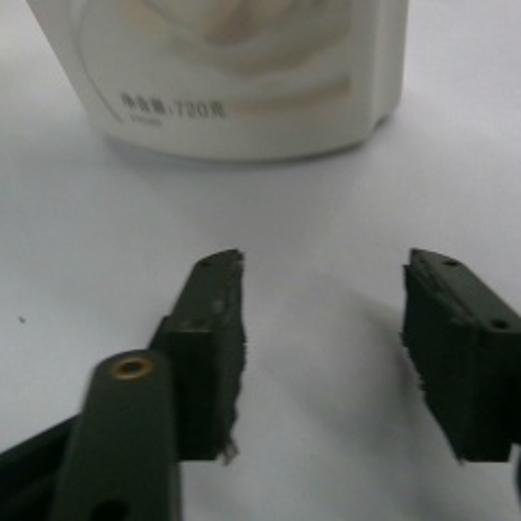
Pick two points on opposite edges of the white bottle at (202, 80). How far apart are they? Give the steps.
Actual size ≈ 9.4 cm
Opposite edges: (70, 80), (400, 80)
Apparent size = 400 - 70 = 330 px
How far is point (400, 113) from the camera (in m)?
0.152
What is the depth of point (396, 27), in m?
0.121
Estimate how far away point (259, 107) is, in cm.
12.5
